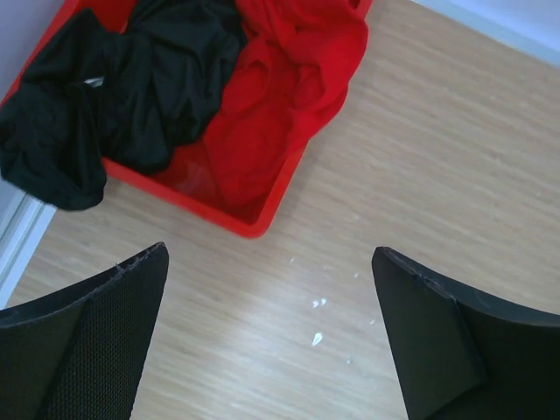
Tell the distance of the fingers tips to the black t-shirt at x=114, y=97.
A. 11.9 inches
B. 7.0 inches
A
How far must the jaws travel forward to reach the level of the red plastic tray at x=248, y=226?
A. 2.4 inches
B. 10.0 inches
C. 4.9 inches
C
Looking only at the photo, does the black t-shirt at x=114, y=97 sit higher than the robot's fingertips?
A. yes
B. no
A
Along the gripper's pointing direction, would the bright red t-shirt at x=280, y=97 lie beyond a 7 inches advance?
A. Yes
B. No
A
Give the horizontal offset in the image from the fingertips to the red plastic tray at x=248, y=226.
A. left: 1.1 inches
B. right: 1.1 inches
A
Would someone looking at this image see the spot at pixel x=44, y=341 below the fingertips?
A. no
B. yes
B
